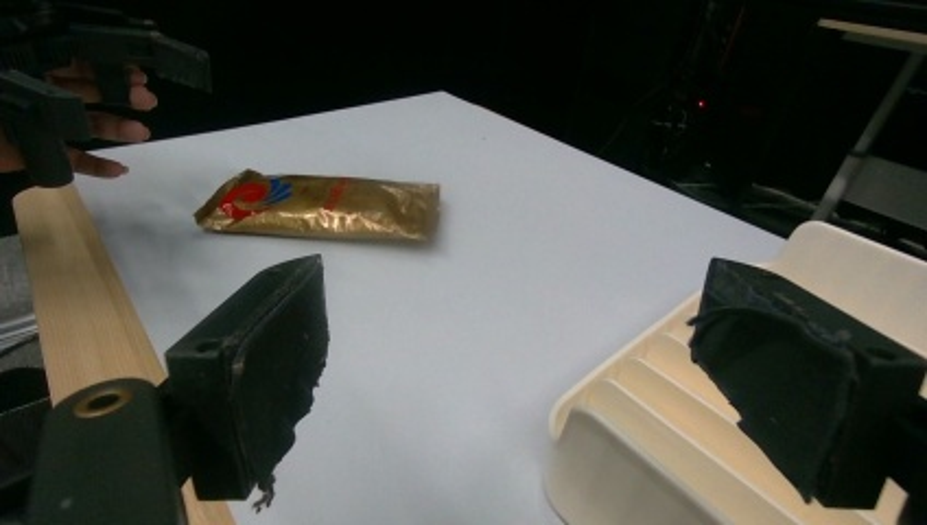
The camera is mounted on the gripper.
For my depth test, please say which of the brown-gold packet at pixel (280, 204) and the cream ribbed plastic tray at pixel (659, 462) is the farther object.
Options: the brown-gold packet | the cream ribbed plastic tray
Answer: the brown-gold packet
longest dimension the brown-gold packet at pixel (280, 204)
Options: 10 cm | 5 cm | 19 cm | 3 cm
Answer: 19 cm
